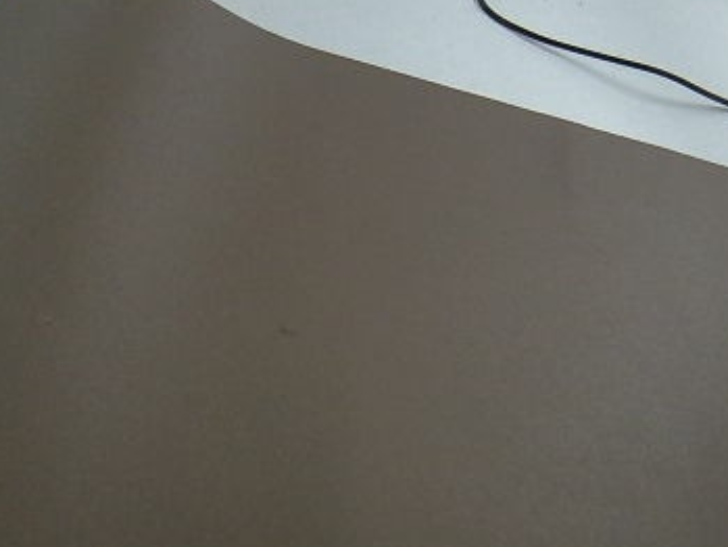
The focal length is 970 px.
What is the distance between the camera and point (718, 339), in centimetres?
31.0 centimetres.
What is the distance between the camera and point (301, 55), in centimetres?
35.0 centimetres.
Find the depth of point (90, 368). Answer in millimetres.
264 millimetres.
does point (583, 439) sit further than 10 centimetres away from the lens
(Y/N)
Y.
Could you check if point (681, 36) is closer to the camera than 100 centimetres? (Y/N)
Y.
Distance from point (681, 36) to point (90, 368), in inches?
17.4 inches.
